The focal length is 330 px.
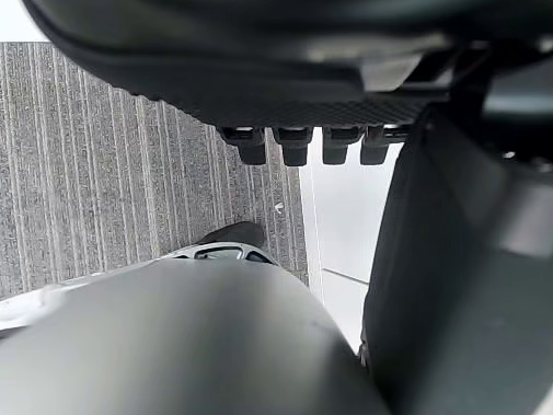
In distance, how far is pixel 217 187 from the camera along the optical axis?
24.41 inches

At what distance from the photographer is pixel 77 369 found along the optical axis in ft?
0.24

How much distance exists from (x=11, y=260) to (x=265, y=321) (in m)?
0.61

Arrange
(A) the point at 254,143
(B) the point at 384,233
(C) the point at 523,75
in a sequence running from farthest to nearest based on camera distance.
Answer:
(A) the point at 254,143, (B) the point at 384,233, (C) the point at 523,75

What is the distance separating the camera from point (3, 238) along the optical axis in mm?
564

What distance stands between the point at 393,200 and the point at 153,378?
62mm

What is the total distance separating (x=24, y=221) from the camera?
1.868ft

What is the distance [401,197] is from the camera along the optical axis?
58 mm

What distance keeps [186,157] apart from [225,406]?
1.914 feet

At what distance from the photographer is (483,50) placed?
45mm

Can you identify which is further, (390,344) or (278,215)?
(278,215)

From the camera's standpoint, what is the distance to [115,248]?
0.59 metres

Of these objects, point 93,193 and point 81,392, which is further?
point 93,193

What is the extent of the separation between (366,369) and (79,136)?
643 millimetres

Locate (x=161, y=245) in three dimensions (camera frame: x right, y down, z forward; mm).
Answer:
(-202, 68, 599)

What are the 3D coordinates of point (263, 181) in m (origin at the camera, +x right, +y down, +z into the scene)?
(-0.023, -0.052, 0.637)

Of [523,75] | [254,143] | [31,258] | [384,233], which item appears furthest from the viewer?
[31,258]

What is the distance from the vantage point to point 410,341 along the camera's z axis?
0.06 metres

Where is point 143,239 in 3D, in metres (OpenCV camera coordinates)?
(-0.230, 0.056, 0.595)

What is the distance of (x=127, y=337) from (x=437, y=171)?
0.09 metres

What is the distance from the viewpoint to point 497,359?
5.5 centimetres

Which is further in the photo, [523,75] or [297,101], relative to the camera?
[297,101]
